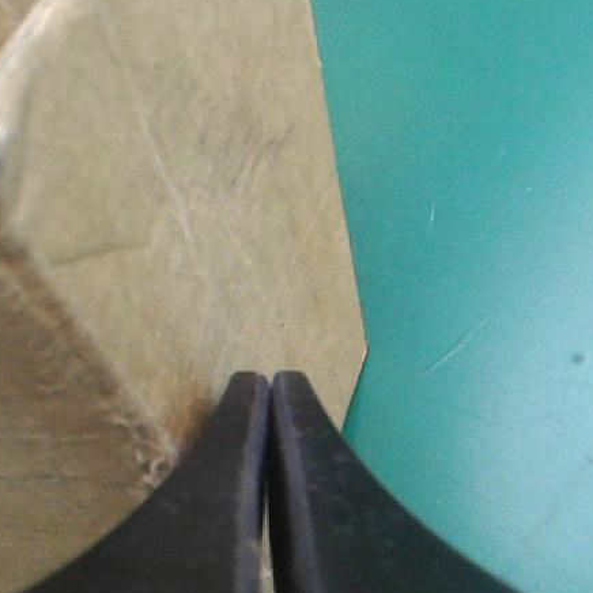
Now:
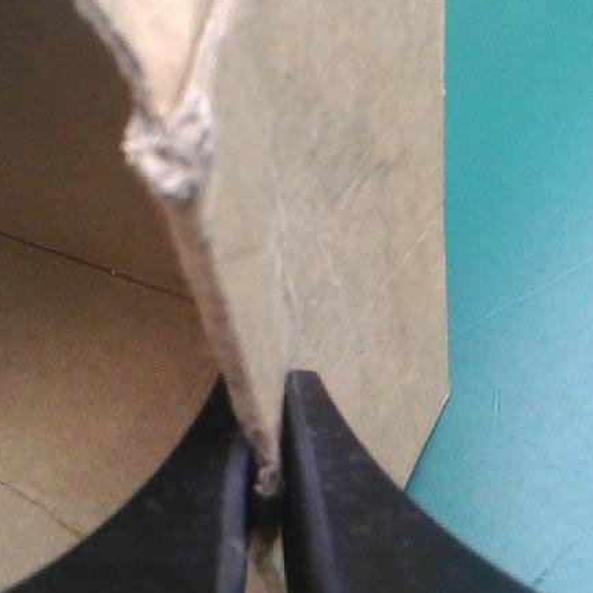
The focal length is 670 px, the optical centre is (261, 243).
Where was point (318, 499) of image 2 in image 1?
on the gripper
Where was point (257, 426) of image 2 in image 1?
moved
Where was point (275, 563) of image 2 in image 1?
moved
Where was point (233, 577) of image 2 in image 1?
on the gripper
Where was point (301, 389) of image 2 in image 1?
on the gripper
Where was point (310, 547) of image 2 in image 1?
on the gripper
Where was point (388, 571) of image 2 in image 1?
on the gripper
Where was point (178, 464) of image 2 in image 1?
on the gripper
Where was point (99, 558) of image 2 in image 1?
on the gripper
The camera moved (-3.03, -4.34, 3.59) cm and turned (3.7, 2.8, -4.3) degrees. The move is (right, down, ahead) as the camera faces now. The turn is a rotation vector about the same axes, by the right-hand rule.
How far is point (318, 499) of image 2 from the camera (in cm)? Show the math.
Match in image 1: it moves with the camera, so can't triangulate
Depth by eye ≈ 7.9 cm
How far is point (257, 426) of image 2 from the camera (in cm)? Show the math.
Match in image 1: it moved, so can't triangulate
Depth by eye ≈ 9.6 cm
